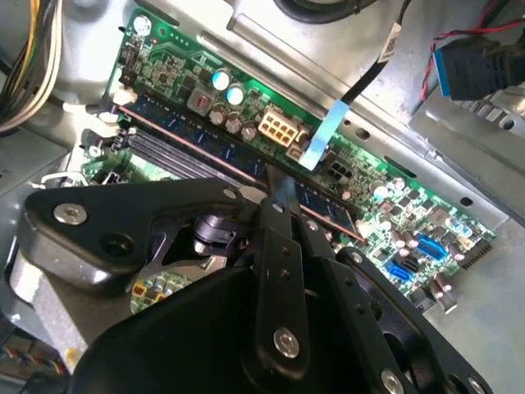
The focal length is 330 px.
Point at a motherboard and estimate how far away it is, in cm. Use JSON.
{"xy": [199, 119], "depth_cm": 16.5}
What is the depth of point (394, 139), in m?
0.187
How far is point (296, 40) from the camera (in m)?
0.165
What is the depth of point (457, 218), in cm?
19.6
